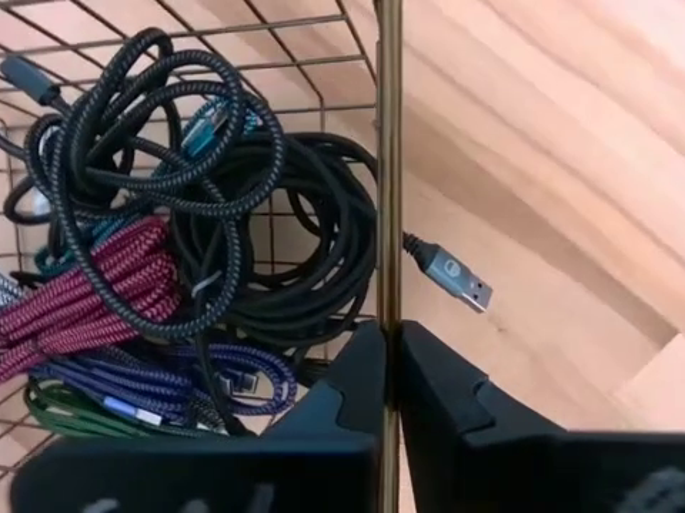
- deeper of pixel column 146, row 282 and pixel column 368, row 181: pixel column 368, row 181
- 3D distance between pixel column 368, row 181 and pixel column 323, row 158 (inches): 1.5
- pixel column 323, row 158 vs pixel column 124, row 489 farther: pixel column 323, row 158
